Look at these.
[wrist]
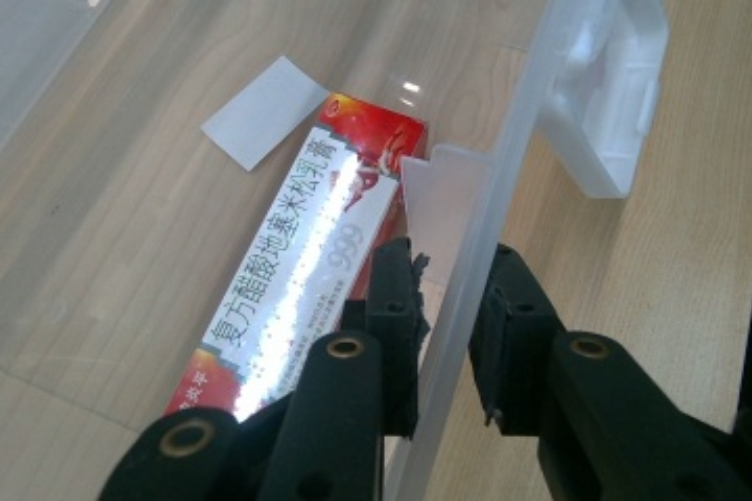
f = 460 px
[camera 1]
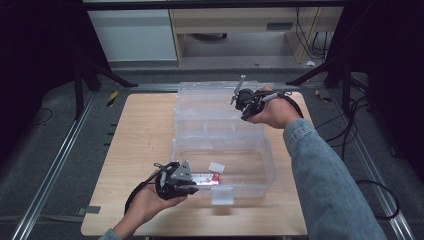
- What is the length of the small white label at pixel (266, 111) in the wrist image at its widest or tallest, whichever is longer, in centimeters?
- ~5 cm
